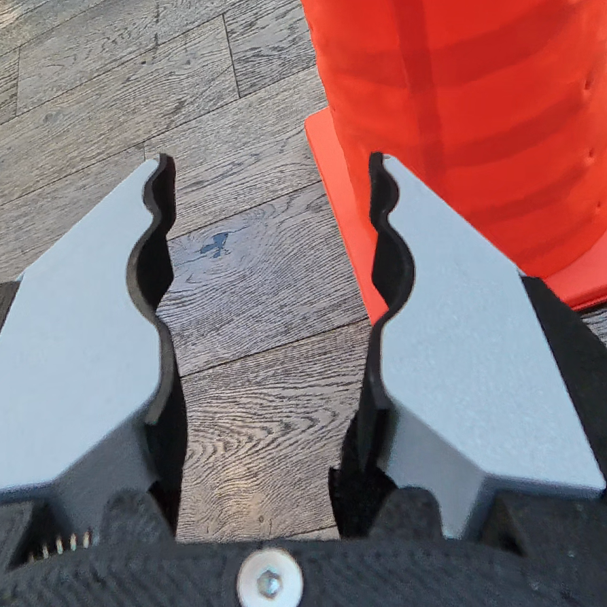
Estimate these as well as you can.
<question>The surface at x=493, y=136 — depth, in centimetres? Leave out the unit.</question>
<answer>29.9</answer>
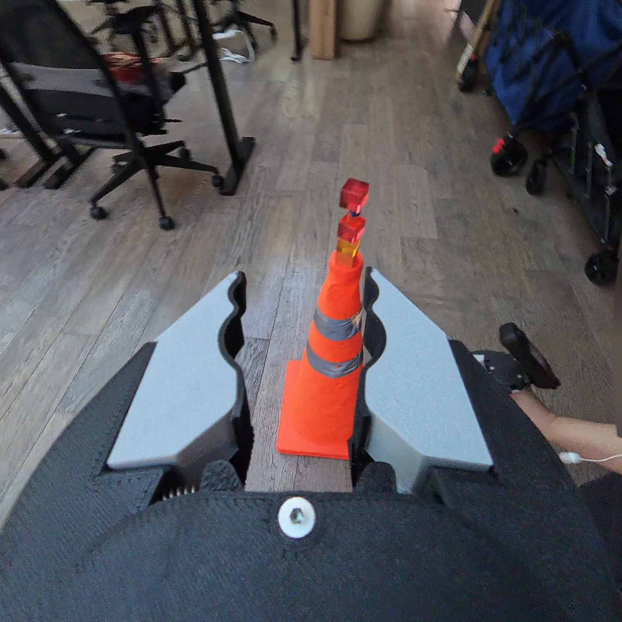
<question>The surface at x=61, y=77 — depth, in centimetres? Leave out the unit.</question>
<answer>109.2</answer>
